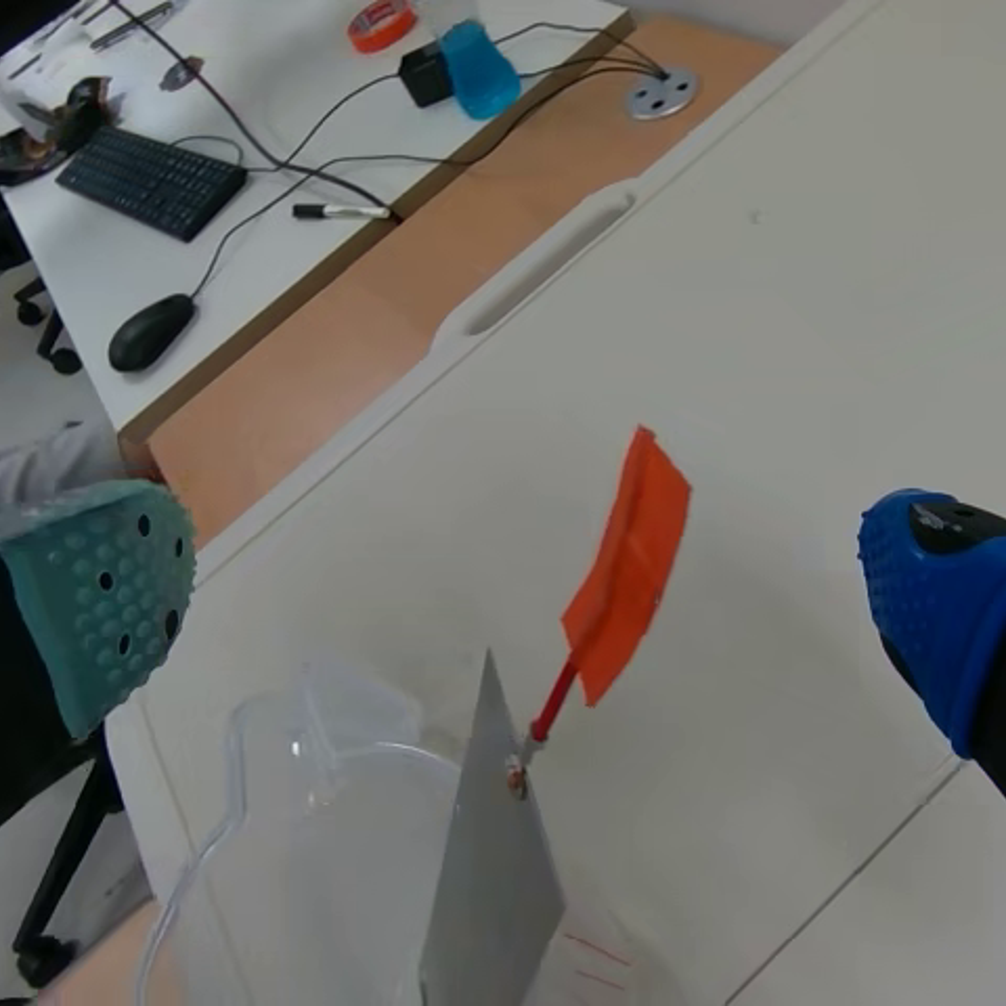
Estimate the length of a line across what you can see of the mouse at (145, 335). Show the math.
True size ≈ 10.3 cm
Endpoints: (116, 369), (181, 293)
Size in the image = √((181 - 116)² + (369 - 293)²) = 100 px
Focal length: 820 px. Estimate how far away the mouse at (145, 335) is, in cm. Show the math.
Distance from the camera = focal length × true size / size in the image = 820 × 10.3 / 100 = 84.5 cm
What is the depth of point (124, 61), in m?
1.322
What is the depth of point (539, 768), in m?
0.259
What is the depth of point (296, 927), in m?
0.259
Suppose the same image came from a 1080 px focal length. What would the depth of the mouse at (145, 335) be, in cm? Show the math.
Distance from the camera = focal length × true size / size in the image = 1080 × 10.3 / 100 = 111.2 cm
